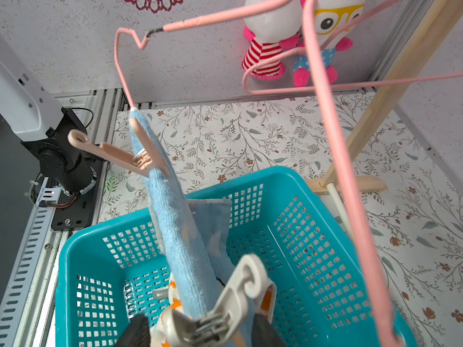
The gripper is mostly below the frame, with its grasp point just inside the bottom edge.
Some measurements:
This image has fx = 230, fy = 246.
- For the small pale clothespin at pixel [142, 167], give the up-or-down offset from the gripper's boresight in the wrist image. Give it in inches. Reply in plain English.
- The up/down move of the end effector in its own frame that lines it up with the small pale clothespin at pixel [142, 167] is 1.3 inches up.
- What's the sideways correction so the jaws line up with the small pale clothespin at pixel [142, 167] (inches)? Reply in plain English.
- To line the gripper up with the small pale clothespin at pixel [142, 167], it needs to move 1.7 inches left.
- How much approach distance remains between the fingertips and the small pale clothespin at pixel [142, 167] (inches)? Reply in plain English.
- In the gripper's forward direction, the gap from the tips to the small pale clothespin at pixel [142, 167] measures 3.9 inches.
